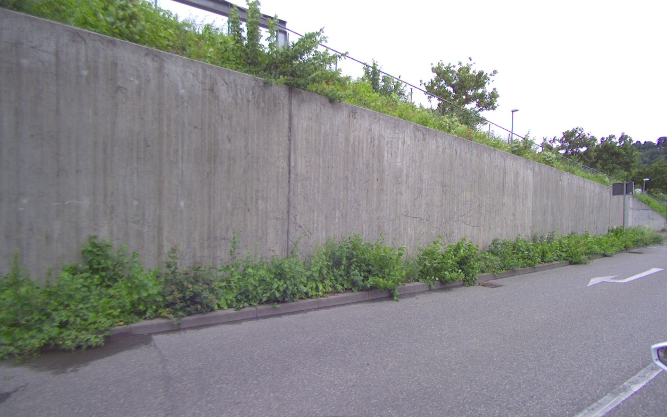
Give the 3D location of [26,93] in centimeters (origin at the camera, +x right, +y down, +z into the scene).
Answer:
(-409, -149, 452)

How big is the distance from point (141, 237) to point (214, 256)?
1146 mm

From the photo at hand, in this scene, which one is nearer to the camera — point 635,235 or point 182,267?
point 182,267

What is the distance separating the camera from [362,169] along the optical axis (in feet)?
25.0

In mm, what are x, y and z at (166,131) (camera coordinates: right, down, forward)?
(-2681, -1212, 5424)

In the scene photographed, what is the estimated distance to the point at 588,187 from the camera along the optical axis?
55.1ft

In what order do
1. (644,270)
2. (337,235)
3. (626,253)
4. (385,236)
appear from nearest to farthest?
1. (337,235)
2. (385,236)
3. (644,270)
4. (626,253)

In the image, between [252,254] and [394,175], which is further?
[394,175]

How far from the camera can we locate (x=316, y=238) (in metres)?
6.29

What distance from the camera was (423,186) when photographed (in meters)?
8.83

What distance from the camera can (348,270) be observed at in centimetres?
604

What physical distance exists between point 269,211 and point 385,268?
239 cm

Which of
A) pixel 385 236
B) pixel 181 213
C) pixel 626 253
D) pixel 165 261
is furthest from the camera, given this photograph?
pixel 626 253

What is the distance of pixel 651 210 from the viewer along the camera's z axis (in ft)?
89.2

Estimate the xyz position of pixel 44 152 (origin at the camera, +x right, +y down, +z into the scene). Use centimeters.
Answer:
(-398, -78, 467)

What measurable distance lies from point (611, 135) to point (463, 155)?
37.7 metres

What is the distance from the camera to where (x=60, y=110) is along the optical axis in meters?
4.72

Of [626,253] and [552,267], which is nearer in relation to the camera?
[552,267]

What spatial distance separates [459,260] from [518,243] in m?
3.21

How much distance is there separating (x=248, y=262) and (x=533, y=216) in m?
11.1

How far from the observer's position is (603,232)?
1512 cm

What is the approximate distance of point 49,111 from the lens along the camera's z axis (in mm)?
4661

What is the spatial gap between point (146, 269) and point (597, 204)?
20.9 metres
